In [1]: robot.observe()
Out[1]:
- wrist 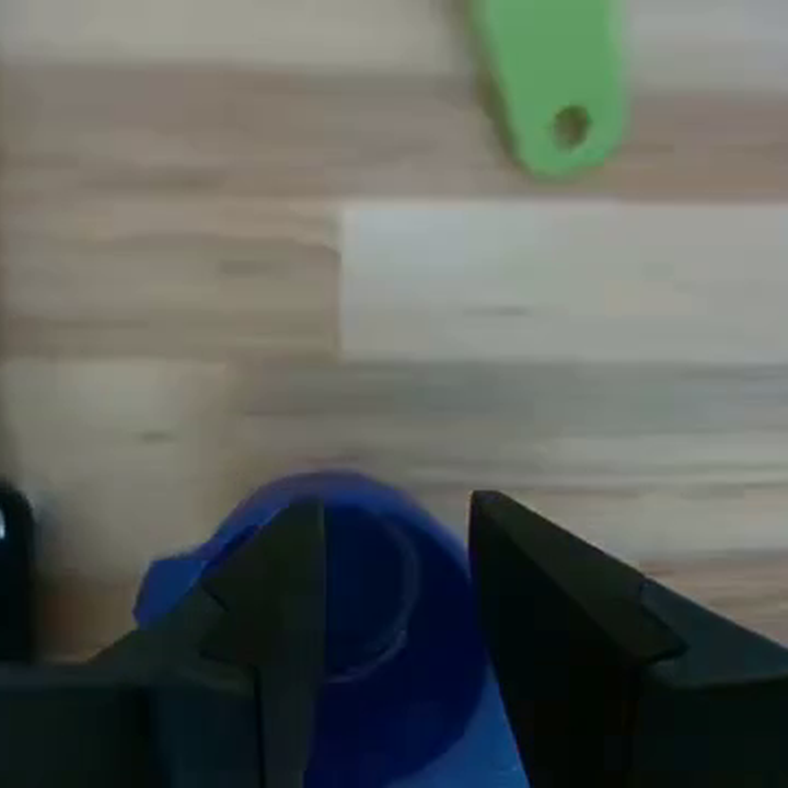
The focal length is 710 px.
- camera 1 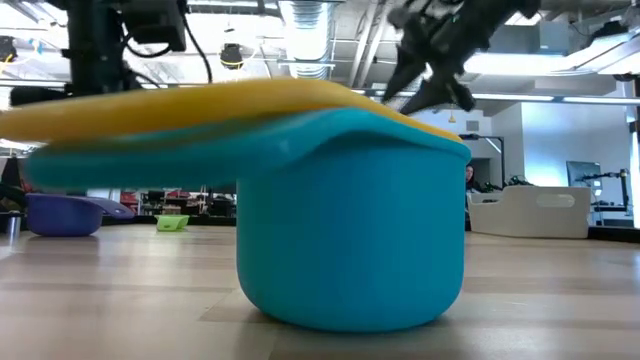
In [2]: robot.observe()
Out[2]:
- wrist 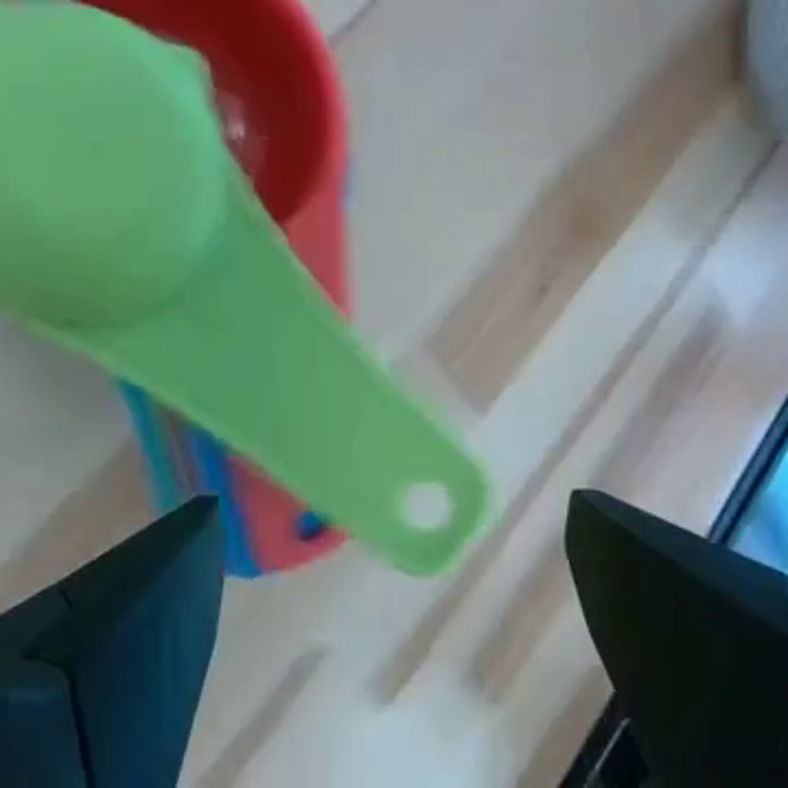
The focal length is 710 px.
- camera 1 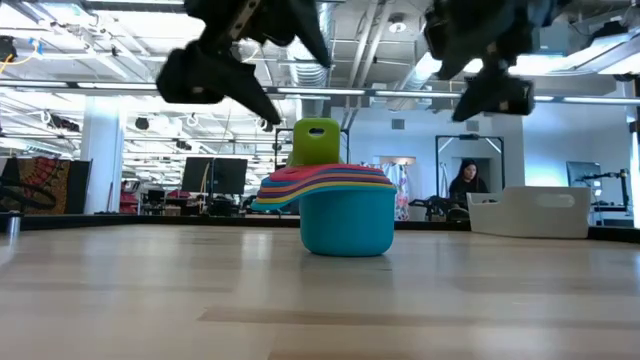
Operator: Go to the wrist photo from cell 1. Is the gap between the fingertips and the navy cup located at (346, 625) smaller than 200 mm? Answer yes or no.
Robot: Yes.
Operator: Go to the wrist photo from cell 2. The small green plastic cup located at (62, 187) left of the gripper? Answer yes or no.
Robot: Yes.
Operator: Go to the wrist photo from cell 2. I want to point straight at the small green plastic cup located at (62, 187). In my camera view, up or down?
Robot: Up.
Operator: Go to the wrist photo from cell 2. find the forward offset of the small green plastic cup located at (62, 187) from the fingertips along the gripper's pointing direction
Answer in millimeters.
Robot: 10 mm.
